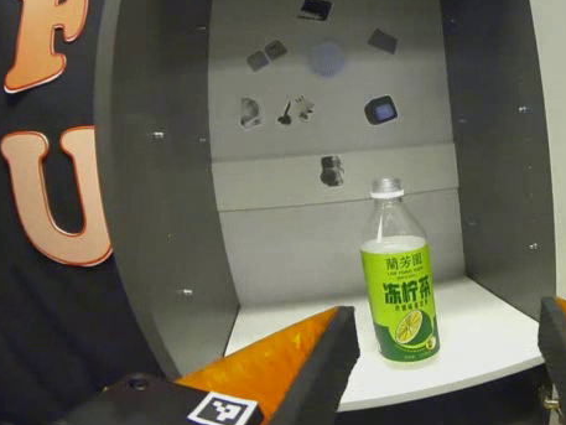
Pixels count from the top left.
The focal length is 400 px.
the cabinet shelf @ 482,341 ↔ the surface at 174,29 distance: 49.1 centimetres
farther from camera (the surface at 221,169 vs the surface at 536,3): The surface at 221,169
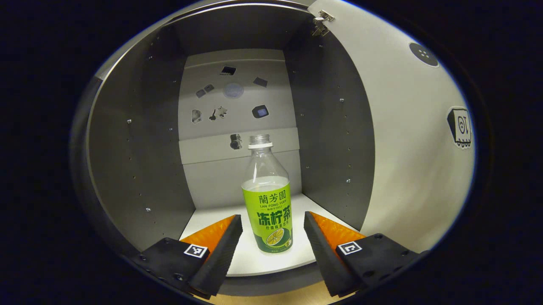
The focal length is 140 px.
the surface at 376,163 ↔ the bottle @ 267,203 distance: 15.6 centimetres
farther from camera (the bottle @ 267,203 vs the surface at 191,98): The surface at 191,98
